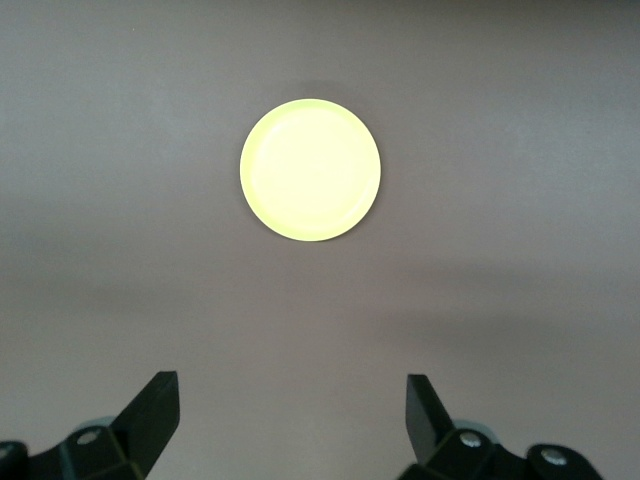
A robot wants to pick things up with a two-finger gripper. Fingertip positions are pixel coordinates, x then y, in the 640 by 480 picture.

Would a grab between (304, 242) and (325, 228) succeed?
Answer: No

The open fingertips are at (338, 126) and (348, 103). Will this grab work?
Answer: Yes

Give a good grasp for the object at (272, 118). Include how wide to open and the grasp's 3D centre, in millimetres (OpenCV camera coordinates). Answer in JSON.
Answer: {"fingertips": [[337, 126], [350, 103]], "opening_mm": 34, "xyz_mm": [28, -169, 516]}

